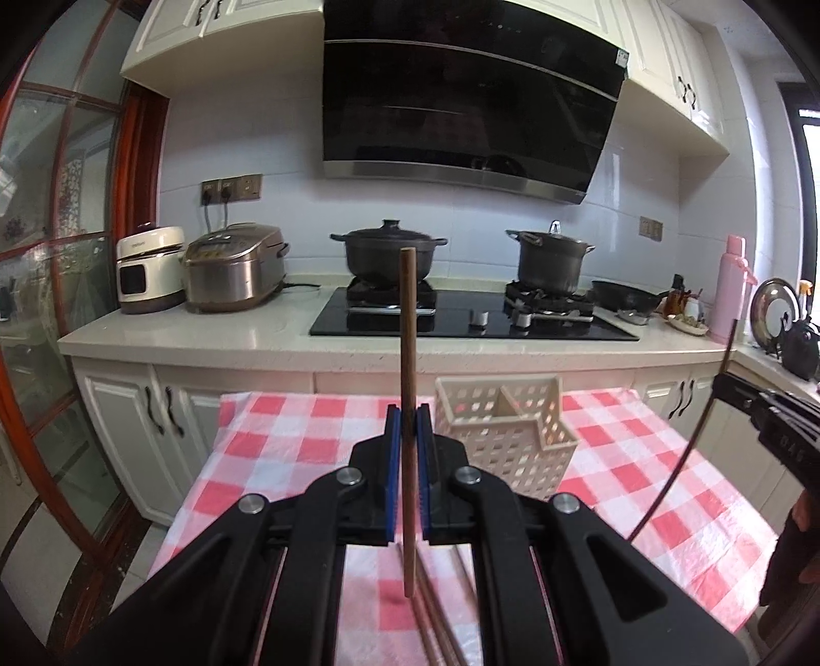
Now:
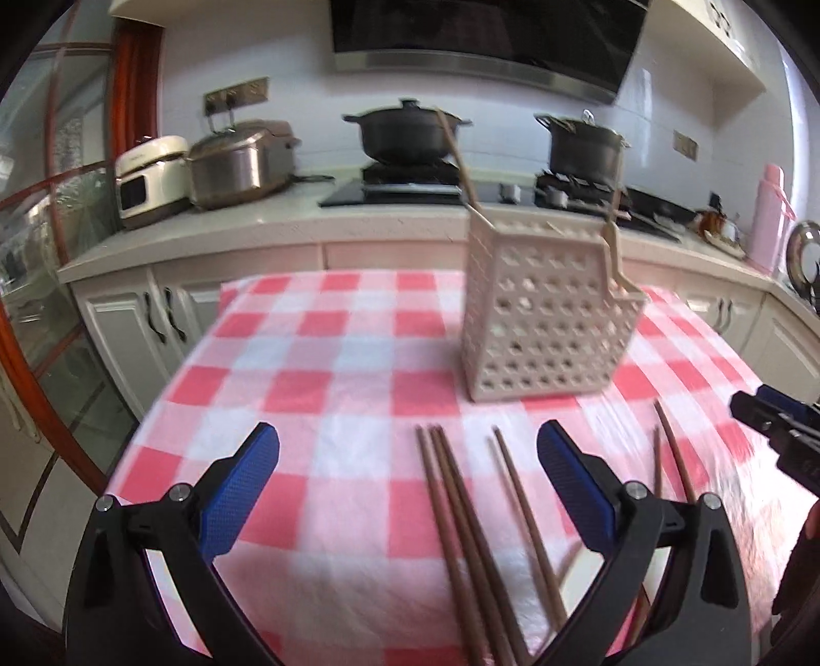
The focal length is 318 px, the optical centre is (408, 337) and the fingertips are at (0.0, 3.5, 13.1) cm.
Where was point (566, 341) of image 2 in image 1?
[510, 480]
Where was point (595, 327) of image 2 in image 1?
[533, 468]
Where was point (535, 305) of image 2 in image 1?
[483, 464]
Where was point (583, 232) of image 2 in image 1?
[531, 390]
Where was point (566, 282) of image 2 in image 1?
[507, 446]
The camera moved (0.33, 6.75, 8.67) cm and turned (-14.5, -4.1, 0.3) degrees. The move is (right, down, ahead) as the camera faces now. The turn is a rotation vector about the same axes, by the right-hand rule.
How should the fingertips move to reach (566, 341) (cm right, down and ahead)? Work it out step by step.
Match in image 1: (510, 480)
Lens distortion: too large to triangulate
Estimated depth ≈ 22.5 cm
Right of the camera ≈ 12.2 cm
Down from the camera ≈ 0.3 cm
From the fingertips = (right, down, depth) - fingertips = (12.2, 0.3, 22.5) - (0.0, 3.5, 13.1) = (12.2, -3.2, 9.4) cm
Between the fingers? no
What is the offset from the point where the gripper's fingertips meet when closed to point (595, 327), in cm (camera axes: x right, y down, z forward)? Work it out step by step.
Match in image 1: (533, 468)
Lens distortion: too large to triangulate
Estimated depth ≈ 22.1 cm
Right of the camera ≈ 14.9 cm
Down from the camera ≈ -0.8 cm
From the fingertips = (right, down, depth) - fingertips = (14.9, -0.8, 22.1) - (0.0, 3.5, 13.1) = (14.9, -4.3, 9.0) cm
Between the fingers? no
